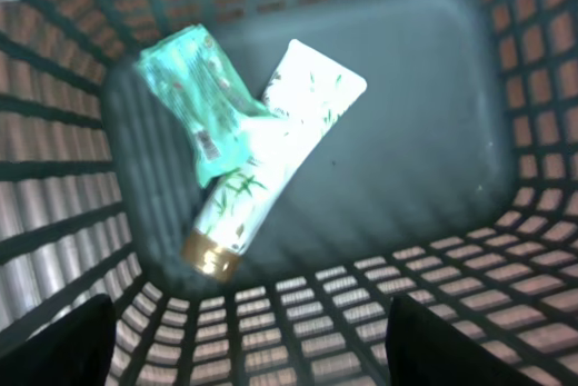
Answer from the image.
Getting the TCP in line with the green packet at pixel (185,68) takes 5 cm to the left and 3 cm up.
Looking down the gripper's axis, the fingertips are behind the green packet at pixel (185,68) by 24 cm.
